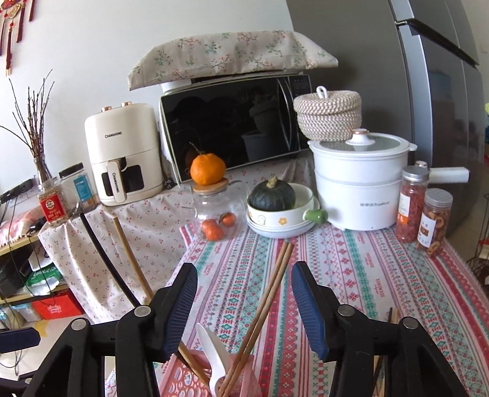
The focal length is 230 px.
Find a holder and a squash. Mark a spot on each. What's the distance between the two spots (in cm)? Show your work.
Holder: pixel (189, 381), depth ≈ 17.4 cm
Squash: pixel (272, 196), depth ≈ 47.9 cm
Gap across the image ≈ 23.2 cm
Depth gap = 47.9 − 17.4 = 30.5 cm
Straight-line distance = √(gap across the image² + depth gap²) = √(23.2² + 30.5²) = 38.3 cm
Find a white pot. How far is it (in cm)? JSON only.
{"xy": [357, 183], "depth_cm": 40.0}
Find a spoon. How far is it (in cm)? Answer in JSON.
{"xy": [213, 351], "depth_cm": 15.5}
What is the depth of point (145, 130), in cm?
61.0
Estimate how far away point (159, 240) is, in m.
0.685
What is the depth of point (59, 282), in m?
0.561
